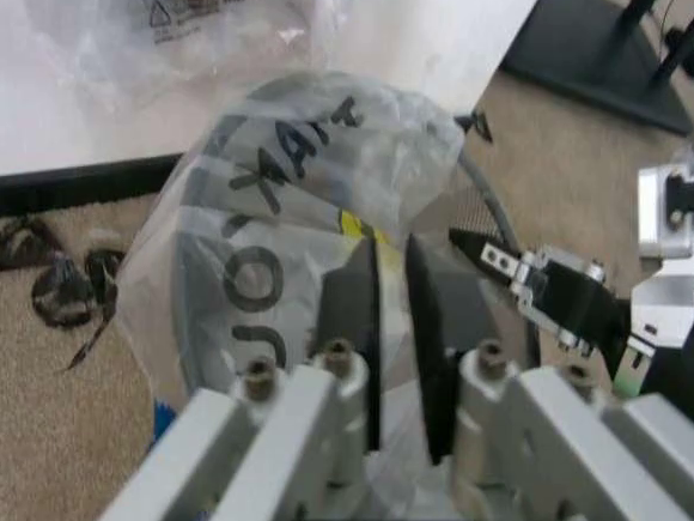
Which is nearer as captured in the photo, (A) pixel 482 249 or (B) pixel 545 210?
(A) pixel 482 249

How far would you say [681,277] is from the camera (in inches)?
8.32

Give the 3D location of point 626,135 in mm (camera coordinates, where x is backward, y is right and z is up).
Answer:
(-1072, 794, 265)

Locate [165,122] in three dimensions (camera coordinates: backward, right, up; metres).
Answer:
(-0.483, -0.221, 0.126)

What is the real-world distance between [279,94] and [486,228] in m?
0.170

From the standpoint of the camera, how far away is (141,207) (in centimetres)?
52.8

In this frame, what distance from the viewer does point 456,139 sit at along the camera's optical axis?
0.933ft

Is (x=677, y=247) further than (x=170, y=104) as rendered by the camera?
No

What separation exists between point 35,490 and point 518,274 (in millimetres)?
473

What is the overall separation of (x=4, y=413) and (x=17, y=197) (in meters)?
0.183

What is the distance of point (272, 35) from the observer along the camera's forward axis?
0.423m

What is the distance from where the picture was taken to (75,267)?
47.2 centimetres

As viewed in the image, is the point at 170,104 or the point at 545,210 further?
the point at 545,210

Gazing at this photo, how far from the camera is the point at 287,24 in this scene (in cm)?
41.9

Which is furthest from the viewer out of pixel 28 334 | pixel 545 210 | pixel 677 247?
pixel 545 210

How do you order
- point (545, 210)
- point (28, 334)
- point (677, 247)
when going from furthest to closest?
point (545, 210) → point (28, 334) → point (677, 247)

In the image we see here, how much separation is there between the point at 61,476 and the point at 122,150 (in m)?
0.279

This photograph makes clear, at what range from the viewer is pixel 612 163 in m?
0.986

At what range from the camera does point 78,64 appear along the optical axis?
12.74 inches

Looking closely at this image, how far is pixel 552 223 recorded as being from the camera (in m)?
0.809

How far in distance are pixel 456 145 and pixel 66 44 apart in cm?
31.2

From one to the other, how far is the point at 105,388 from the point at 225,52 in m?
0.308

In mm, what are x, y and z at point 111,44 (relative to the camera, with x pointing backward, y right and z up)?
(-331, -197, 136)
